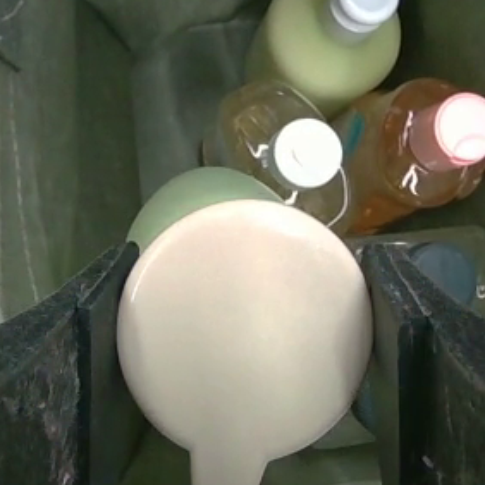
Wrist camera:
Question: How much jaw opening does the white cap seen at 306,150 require? (Unit: centimetres)
Answer: 3.1

Question: What depth does the camera see the yellow-green bottle seen at 325,42 at? (Unit: centimetres)
Answer: 35.8

Question: How far back from the lens is the pink cap seen at 451,133? (Unit: centimetres)
Answer: 28.5

